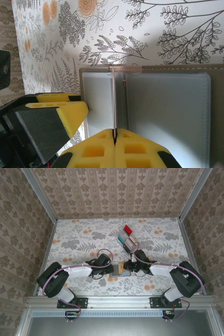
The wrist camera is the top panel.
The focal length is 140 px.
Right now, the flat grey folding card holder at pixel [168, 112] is 4.1 cm from the gripper tips.
